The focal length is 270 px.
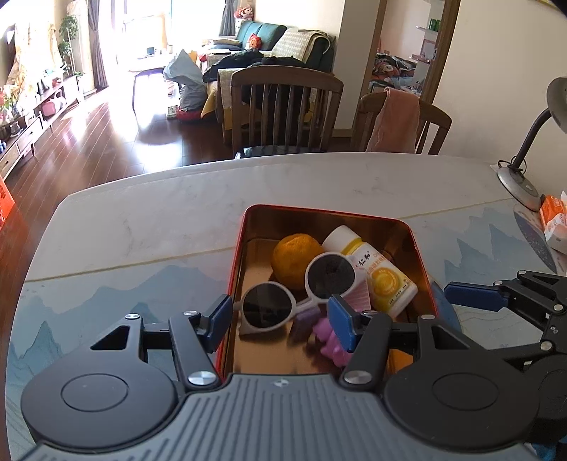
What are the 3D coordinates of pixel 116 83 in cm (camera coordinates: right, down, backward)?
(-259.5, -243.4, -306.9)

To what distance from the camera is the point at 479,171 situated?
0.539m

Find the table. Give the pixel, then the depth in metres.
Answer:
(159, 220), 0.317 metres

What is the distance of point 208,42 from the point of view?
3073 millimetres

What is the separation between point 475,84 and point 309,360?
1.112m

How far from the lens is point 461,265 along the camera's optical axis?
1.035 feet

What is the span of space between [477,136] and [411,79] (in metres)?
2.552

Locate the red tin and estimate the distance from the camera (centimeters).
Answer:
(236, 255), 21.8 centimeters

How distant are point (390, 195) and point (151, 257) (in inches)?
14.12

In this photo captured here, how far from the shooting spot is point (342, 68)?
1.640 metres

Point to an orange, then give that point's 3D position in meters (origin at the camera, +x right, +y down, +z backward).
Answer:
(296,259), at (0.013, 0.019, -0.232)

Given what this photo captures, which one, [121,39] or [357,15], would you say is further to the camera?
[121,39]

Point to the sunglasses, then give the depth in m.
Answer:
(329, 276), 0.223 m

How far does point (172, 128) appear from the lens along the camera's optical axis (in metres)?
2.076

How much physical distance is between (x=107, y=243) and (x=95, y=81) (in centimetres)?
440.9

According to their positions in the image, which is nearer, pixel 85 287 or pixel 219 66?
pixel 85 287

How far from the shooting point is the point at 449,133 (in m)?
0.897

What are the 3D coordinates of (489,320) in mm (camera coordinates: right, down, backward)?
(274, 109, -255)

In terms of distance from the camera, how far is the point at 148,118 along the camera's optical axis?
2.222m

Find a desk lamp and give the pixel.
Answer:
[518, 181]

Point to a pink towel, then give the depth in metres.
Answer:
(393,120), 0.826 metres

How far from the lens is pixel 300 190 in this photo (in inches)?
15.03

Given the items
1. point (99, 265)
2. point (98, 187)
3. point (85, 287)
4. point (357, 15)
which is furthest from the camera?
point (357, 15)
